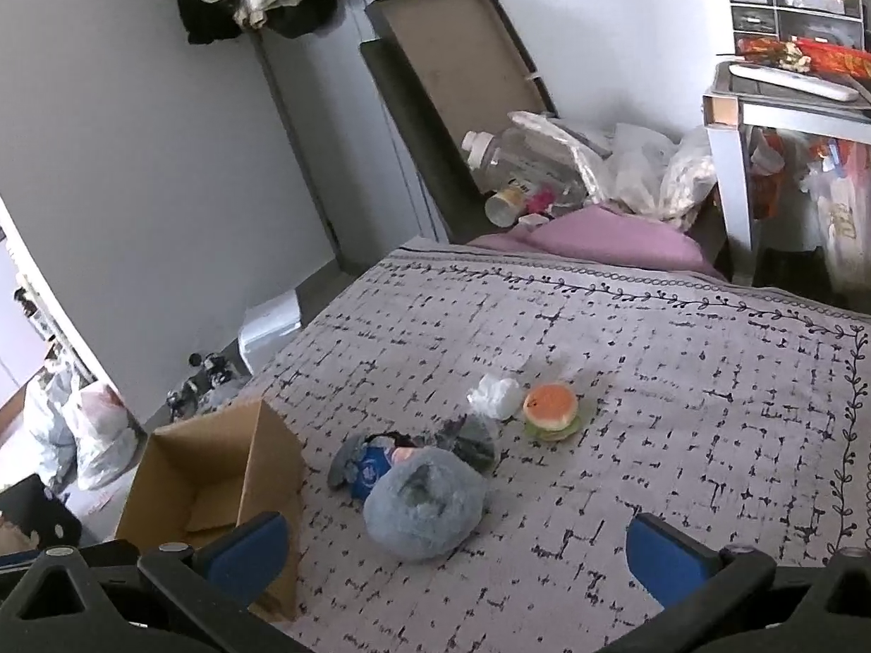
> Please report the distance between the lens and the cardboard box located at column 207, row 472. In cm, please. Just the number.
54.2
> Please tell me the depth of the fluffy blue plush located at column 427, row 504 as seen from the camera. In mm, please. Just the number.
386
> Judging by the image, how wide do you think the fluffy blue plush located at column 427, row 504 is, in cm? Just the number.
7.8
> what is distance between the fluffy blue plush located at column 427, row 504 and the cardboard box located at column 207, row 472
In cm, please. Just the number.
30.2
